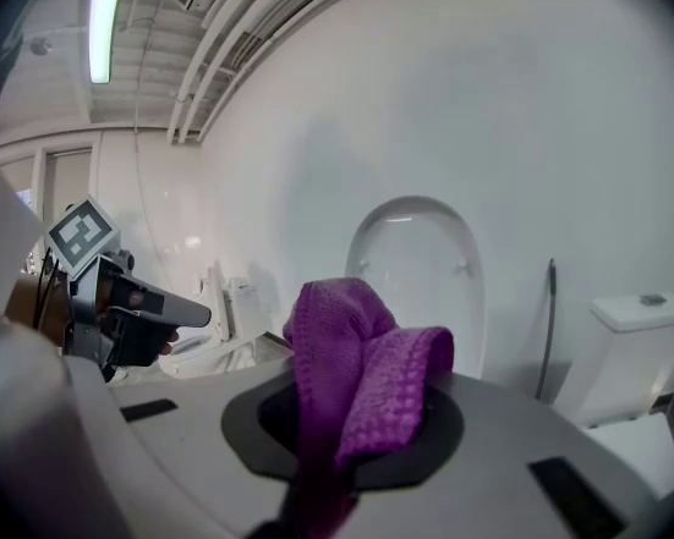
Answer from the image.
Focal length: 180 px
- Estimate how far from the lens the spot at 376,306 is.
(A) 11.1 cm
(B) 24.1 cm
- A
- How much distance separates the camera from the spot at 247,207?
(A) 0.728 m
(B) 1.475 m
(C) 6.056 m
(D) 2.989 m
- B
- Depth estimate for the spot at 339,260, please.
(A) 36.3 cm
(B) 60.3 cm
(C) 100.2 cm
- C
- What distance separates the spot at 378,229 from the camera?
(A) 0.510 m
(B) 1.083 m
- A
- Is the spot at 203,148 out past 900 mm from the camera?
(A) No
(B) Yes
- B
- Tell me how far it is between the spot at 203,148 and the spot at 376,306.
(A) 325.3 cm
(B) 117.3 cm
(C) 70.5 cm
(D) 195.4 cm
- A
